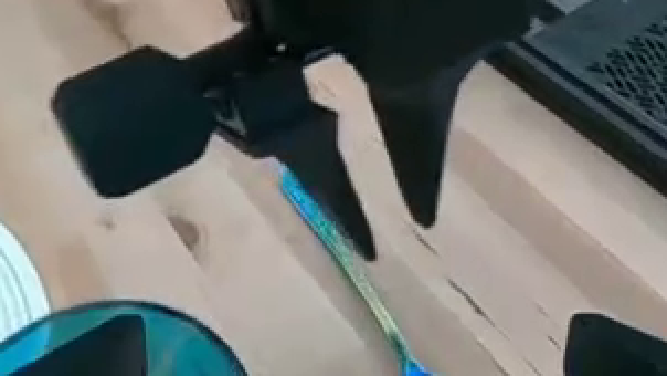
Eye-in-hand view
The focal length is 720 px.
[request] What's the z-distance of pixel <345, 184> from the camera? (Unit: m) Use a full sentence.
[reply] As far as I can tell, pixel <345, 184> is 0.251 m from the camera.
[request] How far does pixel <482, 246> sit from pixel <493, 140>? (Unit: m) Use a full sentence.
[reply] Between pixel <493, 140> and pixel <482, 246>, the distance is 0.080 m.
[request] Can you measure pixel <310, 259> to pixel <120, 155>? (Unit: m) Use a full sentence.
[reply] The real-world distance between pixel <310, 259> and pixel <120, 155> is approximately 0.180 m.
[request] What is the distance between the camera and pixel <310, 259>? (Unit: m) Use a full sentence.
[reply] The depth of pixel <310, 259> is 0.364 m.
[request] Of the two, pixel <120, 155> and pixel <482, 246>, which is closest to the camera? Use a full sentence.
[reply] Of pixel <482, 246> and pixel <120, 155>, the one nearer the lens is pixel <120, 155>.
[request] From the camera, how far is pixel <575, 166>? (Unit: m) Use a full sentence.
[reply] From where the picture was taken, pixel <575, 166> is about 0.406 m away.
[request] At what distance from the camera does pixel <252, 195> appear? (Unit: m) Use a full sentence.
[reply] Pixel <252, 195> has a depth from the camera of 0.394 m.
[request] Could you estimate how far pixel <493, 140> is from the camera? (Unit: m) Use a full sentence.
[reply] Pixel <493, 140> has a depth from the camera of 0.422 m.
